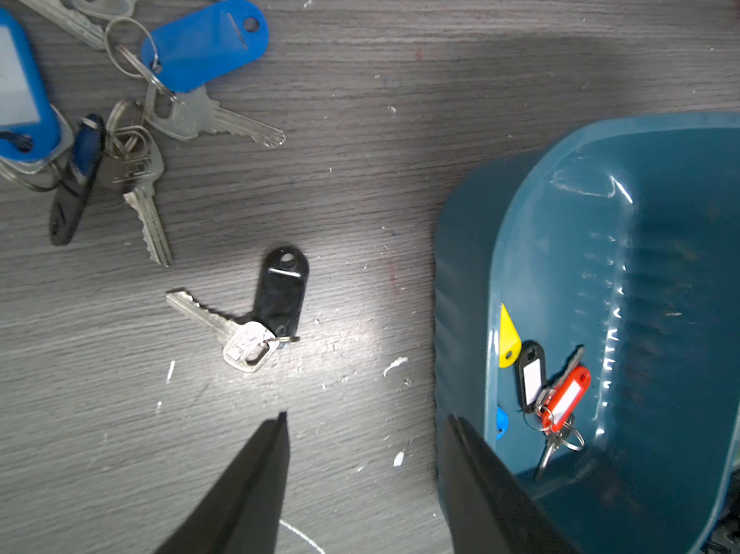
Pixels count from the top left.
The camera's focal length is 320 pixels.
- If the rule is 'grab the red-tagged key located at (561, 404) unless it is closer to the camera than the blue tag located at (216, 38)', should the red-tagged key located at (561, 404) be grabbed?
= yes
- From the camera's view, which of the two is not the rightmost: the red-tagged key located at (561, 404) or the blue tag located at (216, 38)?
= the blue tag
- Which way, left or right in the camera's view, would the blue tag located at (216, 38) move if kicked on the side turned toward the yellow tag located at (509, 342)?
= left
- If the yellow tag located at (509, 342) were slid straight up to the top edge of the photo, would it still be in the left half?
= no
